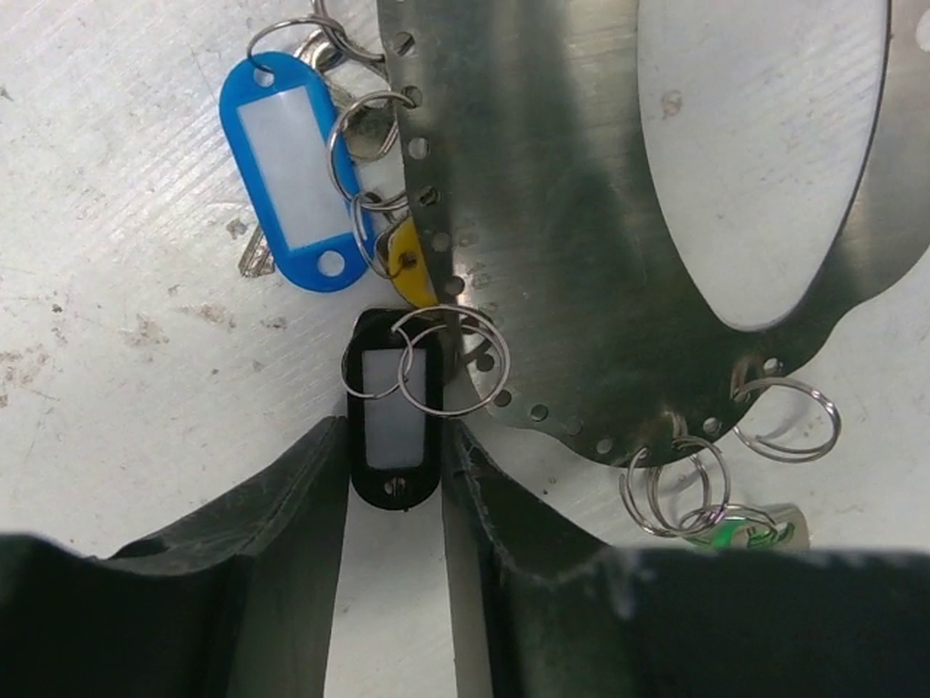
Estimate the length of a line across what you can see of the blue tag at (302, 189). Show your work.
Actual size ~ 4.9 cm
Endpoints: (257, 54), (336, 289)
Apparent size = sqrt((336 - 257)**2 + (289 - 54)**2) = 248 px
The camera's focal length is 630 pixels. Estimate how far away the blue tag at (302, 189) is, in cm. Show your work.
Distance from the camera = focal length * actual size / apparent size = 630 * 4.9 / 248 = 12.4 cm
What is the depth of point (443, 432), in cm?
13.9
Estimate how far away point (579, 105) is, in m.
0.128
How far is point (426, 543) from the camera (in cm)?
16.3
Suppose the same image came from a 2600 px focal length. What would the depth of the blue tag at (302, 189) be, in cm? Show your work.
Distance from the camera = focal length * actual size / apparent size = 2600 * 4.9 / 248 = 51.4 cm
